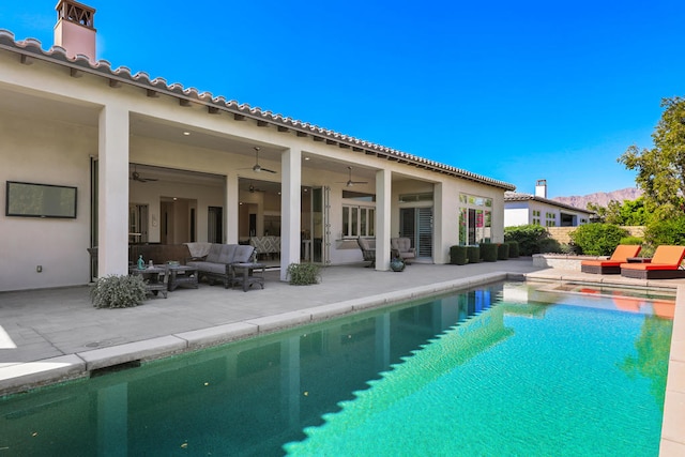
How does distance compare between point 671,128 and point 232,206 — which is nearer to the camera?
point 232,206

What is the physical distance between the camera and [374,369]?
3791mm

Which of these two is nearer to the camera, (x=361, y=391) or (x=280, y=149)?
(x=361, y=391)

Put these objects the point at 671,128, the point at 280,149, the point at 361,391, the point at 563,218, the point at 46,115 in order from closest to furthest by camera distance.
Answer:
the point at 361,391, the point at 46,115, the point at 280,149, the point at 671,128, the point at 563,218

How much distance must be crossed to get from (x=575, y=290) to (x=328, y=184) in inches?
331

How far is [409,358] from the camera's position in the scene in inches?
164

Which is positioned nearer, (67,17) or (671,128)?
(67,17)

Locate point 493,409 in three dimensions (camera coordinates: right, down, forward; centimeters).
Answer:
(122, 145, 293)

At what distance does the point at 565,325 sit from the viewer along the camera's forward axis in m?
5.71

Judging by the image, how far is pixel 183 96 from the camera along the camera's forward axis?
6.53m

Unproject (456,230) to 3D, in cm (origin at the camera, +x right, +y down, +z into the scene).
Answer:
(484, 9, 1549)

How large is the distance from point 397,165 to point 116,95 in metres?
8.36

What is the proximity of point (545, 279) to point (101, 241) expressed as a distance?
36.7 ft

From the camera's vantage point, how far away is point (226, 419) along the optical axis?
2729 mm

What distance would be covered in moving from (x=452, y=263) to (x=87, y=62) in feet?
43.1

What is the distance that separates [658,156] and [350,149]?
11.9 meters

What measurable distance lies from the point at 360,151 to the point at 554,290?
251 inches

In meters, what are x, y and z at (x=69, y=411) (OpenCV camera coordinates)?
(-2.07, 1.38, 2.76)

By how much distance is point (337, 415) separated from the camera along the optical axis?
2797 mm

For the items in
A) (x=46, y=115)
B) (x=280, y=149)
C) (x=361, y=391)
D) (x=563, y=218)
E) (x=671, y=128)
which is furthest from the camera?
(x=563, y=218)

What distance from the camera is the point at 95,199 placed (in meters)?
8.23

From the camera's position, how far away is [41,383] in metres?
3.08

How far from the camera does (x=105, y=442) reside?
239 centimetres
